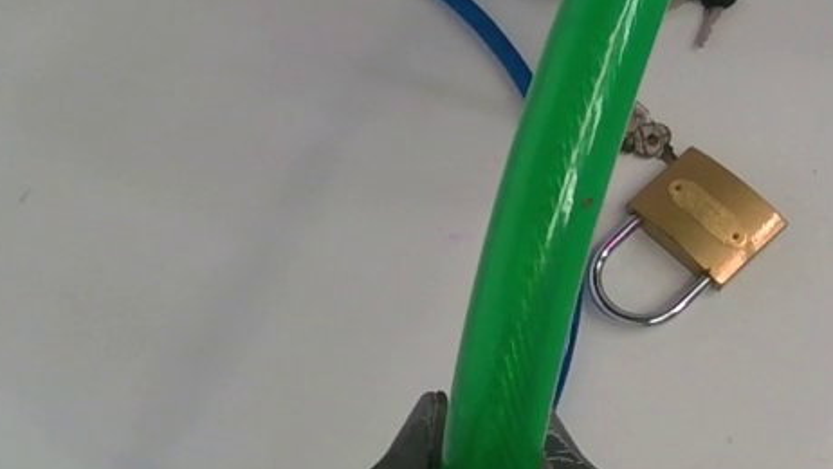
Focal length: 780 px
How broad is the brass padlock at [696, 210]?
Answer:
I'd estimate 2.5 in.
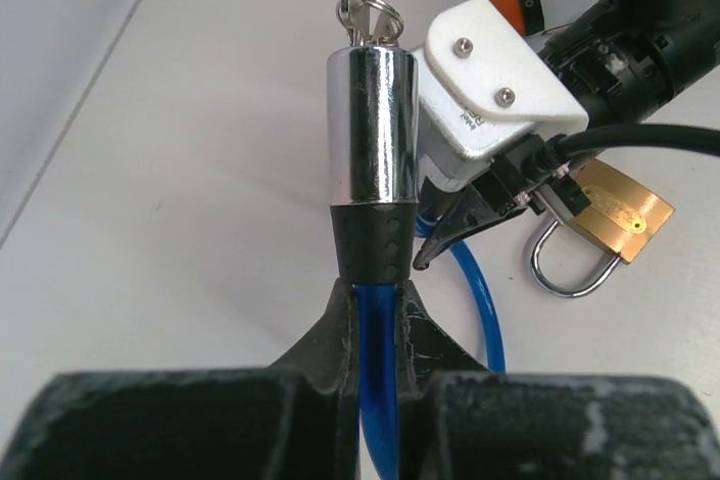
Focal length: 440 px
How broad is the cylinder at [370, 70]?
Answer:
I'd estimate 0.9 in.
